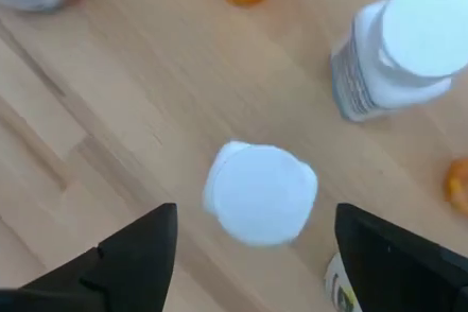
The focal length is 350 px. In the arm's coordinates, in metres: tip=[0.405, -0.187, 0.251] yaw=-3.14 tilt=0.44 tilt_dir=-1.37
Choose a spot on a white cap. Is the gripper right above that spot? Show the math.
White cap: pixel (432, 20)
Spot straight below the gripper: (261, 199)
Gap right in the picture ≈ 0.070 m
Gap up in the picture ≈ 0.077 m
Picture right, in the arm's axes = (cos(yaw), sin(yaw)) = (cos(-3.14), sin(-3.14)) = (-1.000, -0.002)
Picture up, in the arm's axes = (-sin(yaw), cos(yaw)) = (0.002, -1.000)
Move = gap right · picture right + gap up · picture up = 0.070 · (-1.000, -0.002) + 0.077 · (0.002, -1.000) = (-0.070, -0.077) m
Target = tip + move = (0.405, -0.187) + (-0.070, -0.077) = (0.335, -0.264) m
Length of the move = √((-0.070)² + (-0.077)²) = 0.104 m
Lined up (within 0.02 m)? 0.104 ≥ 0.02, so no
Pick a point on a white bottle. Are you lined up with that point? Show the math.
White bottle: pixel (413, 44)
Spot straight below the gripper: (261, 199)
Gap right in the picture ≈ 0.062 m
Gap up in the picture ≈ 0.067 m
Picture right, in the arm's axes = (cos(yaw), sin(yaw)) = (cos(-3.14), sin(-3.14)) = (-1.000, -0.002)
Picture up, in the arm's axes = (-sin(yaw), cos(yaw)) = (0.002, -1.000)
Move = gap right · picture right + gap up · picture up = 0.062 · (-1.000, -0.002) + 0.067 · (0.002, -1.000) = (-0.062, -0.067) m
Target = tip + move = (0.405, -0.187) + (-0.062, -0.067) = (0.343, -0.254) m
Length of the move = √((-0.062)² + (-0.067)²) = 0.091 m
Lined up (within 0.02 m)? 0.091 ≥ 0.02, so no
